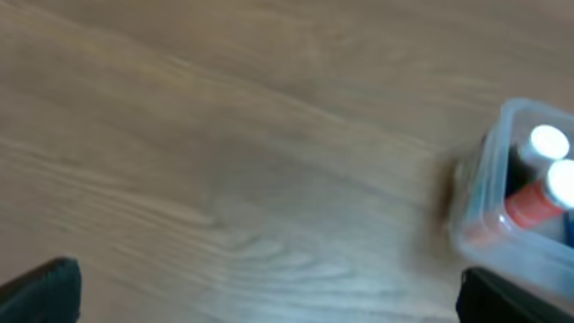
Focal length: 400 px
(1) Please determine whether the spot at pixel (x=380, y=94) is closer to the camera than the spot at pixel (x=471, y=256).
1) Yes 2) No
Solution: 2
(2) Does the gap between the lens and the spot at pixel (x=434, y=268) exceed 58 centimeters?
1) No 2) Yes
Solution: 1
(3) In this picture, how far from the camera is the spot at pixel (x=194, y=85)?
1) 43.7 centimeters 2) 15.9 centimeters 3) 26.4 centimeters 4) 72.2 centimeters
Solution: 1
